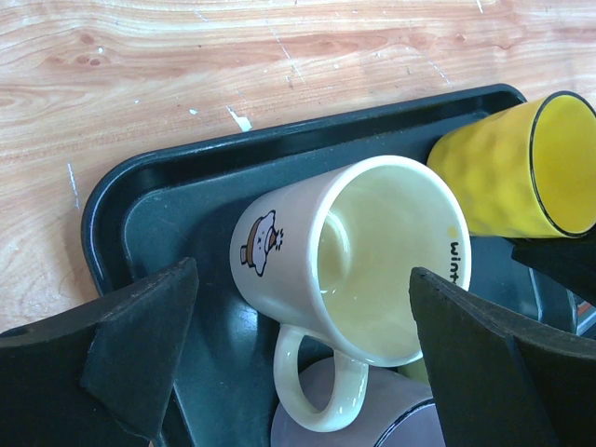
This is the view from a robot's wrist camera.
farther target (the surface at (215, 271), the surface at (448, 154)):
the surface at (448, 154)
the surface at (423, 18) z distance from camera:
282 millimetres
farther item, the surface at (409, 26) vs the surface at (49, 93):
the surface at (409, 26)
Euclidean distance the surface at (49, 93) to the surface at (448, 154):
238 millimetres
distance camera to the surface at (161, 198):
188 millimetres
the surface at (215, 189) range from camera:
201 millimetres
